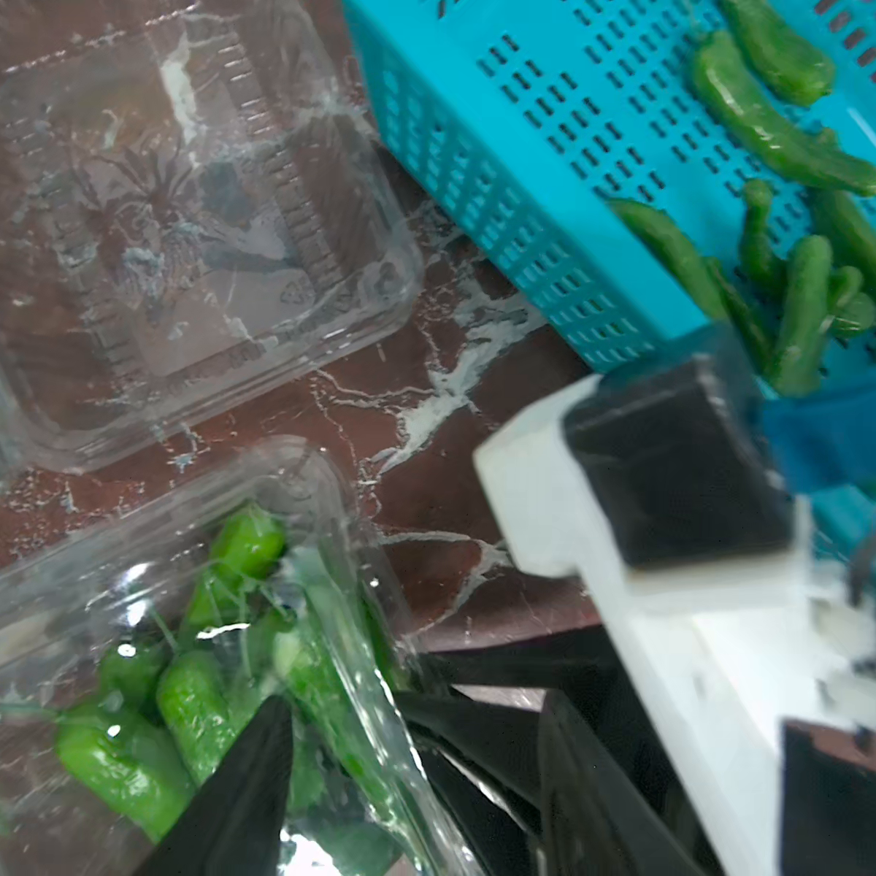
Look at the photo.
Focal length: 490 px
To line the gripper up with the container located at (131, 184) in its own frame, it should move 4.5 in left and 3.3 in up.
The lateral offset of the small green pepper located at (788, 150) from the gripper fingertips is 7.1 in right.
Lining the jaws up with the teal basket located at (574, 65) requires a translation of 3.1 in right and 5.1 in up.
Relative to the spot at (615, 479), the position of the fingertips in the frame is lower.
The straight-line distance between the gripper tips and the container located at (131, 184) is 8.5 in.
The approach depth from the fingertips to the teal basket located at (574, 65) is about 8.6 in.
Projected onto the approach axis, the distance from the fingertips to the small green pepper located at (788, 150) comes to 8.0 in.
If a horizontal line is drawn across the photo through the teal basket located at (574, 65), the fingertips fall below it.
